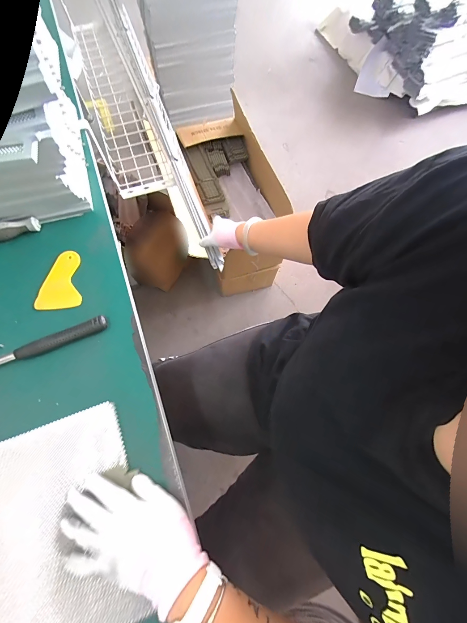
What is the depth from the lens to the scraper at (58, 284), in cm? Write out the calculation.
Edges: (62, 251), (62, 309)
Physical size parallel to the image plane ~ 9.6 cm
Size in pixels = 309 - 251 = 58 px
Focal length ~ 270 px
Distance from the camera = focal length * physical size / size in pixels = 270 * 9.6 / 58 = 44.7 cm
